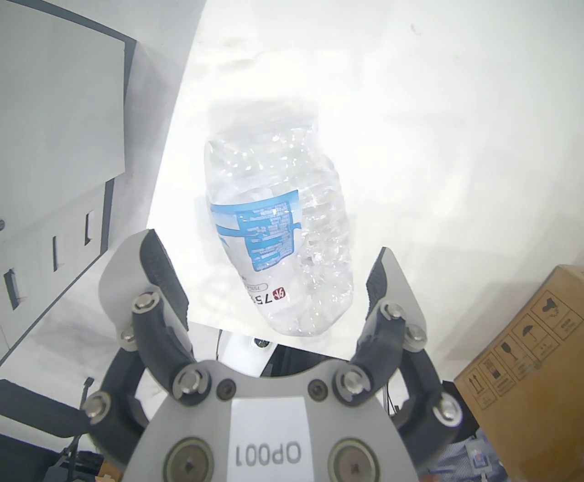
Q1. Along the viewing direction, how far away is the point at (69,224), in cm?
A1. 58.8 cm.

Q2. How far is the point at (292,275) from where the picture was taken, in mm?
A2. 137 mm.

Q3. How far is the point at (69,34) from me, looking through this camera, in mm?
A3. 341 mm.

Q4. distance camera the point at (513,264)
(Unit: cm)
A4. 21.6 cm.

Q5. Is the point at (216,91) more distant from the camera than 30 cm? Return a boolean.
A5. False

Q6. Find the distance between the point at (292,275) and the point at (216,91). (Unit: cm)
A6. 12.0 cm.

